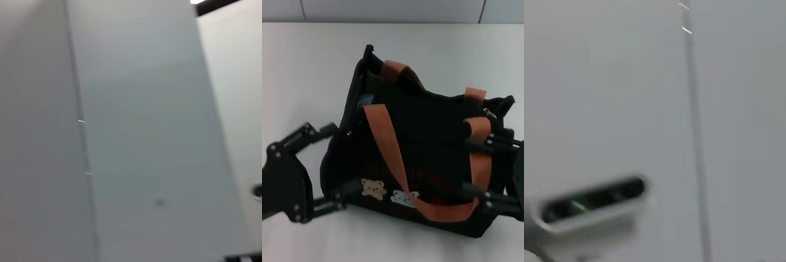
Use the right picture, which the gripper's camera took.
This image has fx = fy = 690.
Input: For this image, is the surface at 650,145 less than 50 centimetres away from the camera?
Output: No
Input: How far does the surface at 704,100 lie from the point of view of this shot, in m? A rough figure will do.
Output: 0.83
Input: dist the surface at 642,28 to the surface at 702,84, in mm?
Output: 99
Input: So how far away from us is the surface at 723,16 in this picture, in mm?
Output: 843
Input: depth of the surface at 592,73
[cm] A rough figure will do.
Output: 82
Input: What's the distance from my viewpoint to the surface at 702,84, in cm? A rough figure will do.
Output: 83
